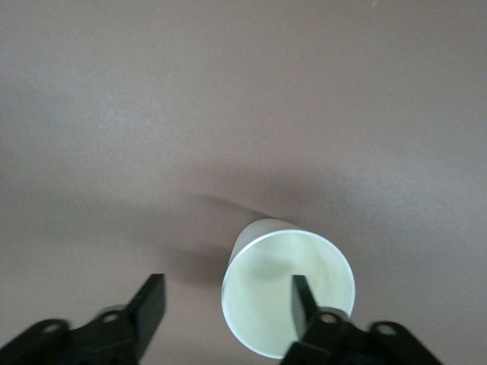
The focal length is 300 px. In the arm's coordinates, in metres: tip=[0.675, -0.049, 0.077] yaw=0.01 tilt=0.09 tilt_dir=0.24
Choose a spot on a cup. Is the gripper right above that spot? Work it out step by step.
Cup: at (272, 251)
Where the gripper would land: (227, 291)
Gap right in the image ≈ 0.040 m
Gap up in the image ≈ 0.001 m
Image right, in the arm's axes = (cos(yaw), sin(yaw)) = (cos(0.01), sin(0.01)) = (1.000, 0.010)
Image up, in the arm's axes = (-sin(yaw), cos(yaw)) = (-0.010, 1.000)
Move = gap right × image right + gap up × image up = 0.040 × (1.000, 0.010) + 0.001 × (-0.010, 1.000) = (0.040, 0.001) m
Goal = tip + move = (0.675, -0.049) + (0.040, 0.001) = (0.715, -0.048) m
Length of the move = √(0.040² + 0.001²) = 0.040 m
Lined up (within 0.02 m)? 0.040 ≥ 0.02, so no
